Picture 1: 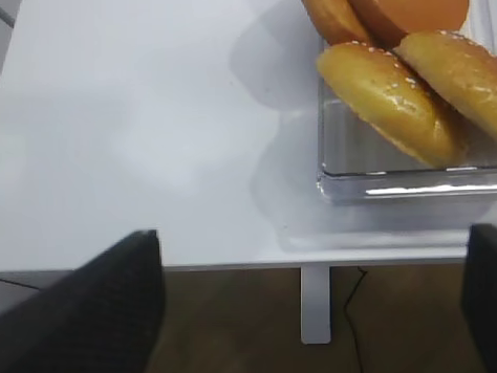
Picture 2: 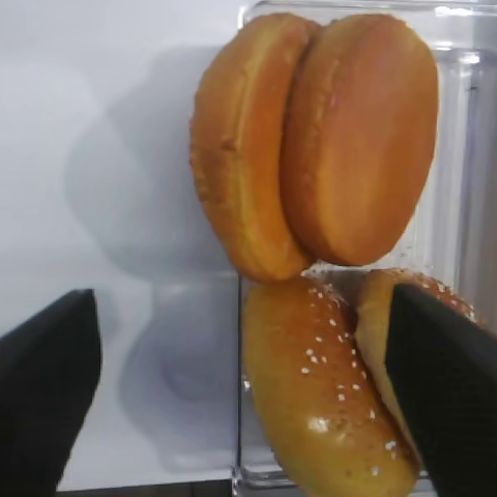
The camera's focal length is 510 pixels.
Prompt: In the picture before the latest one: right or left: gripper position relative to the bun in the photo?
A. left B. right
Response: A. left

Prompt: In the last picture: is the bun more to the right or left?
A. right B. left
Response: A. right

